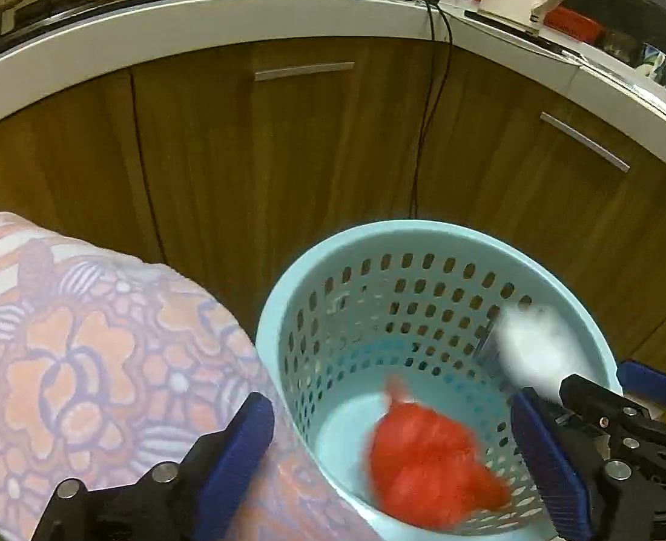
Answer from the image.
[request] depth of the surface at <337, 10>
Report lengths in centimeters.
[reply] 34.8
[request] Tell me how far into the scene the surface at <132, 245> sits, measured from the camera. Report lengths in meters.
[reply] 0.391
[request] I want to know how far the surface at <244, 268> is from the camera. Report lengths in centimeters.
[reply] 55.7
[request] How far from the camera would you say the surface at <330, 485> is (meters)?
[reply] 0.140
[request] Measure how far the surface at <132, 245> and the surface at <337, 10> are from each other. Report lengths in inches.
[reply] 13.8
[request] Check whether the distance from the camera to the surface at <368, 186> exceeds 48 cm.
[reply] Yes
